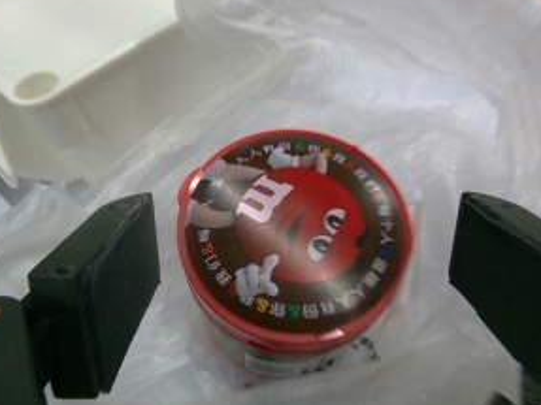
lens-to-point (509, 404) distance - 14.8 centimeters.
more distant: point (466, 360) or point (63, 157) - Point (63, 157).
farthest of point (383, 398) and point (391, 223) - Point (383, 398).
